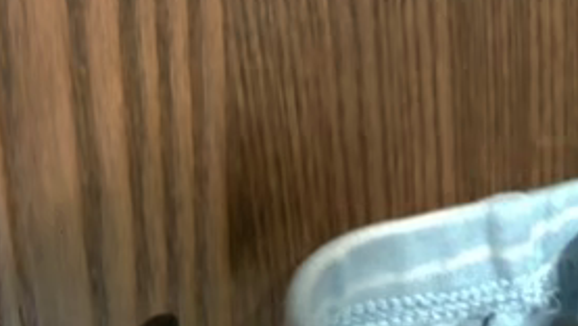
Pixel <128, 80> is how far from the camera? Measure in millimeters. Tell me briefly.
From where the picture was taken, pixel <128, 80> is about 107 millimeters away.
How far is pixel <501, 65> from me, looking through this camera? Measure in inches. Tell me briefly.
Relative to the camera, pixel <501, 65> sits at a depth of 4.4 inches.
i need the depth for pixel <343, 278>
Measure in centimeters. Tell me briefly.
Measured from the camera, pixel <343, 278> is 11.3 centimeters away.
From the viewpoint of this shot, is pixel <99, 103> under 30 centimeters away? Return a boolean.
True
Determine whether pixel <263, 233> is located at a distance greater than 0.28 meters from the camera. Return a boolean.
False
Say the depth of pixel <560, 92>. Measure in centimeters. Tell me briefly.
The depth of pixel <560, 92> is 11.4 centimeters.
